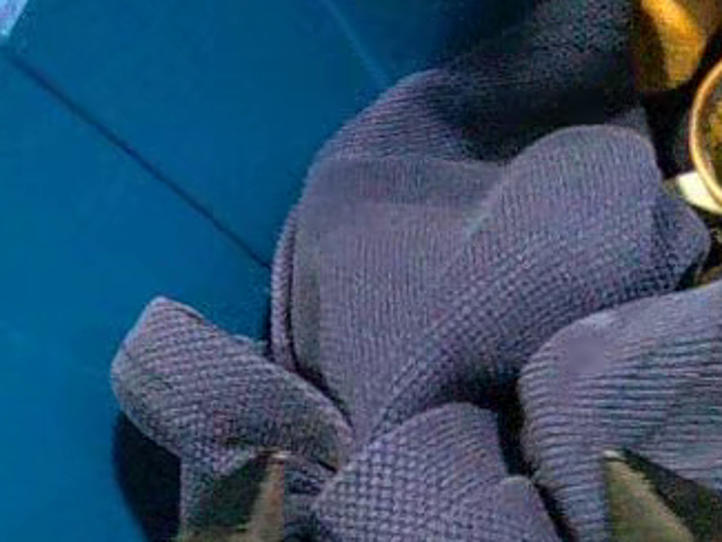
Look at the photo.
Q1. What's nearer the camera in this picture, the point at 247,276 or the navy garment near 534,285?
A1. the navy garment near 534,285

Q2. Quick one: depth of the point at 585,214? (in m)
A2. 0.134 m

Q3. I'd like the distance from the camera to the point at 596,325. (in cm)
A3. 12.5 cm

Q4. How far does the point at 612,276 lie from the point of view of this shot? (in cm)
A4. 12.9 cm

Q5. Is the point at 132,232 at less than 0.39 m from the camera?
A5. yes

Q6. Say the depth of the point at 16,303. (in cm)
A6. 14.2 cm

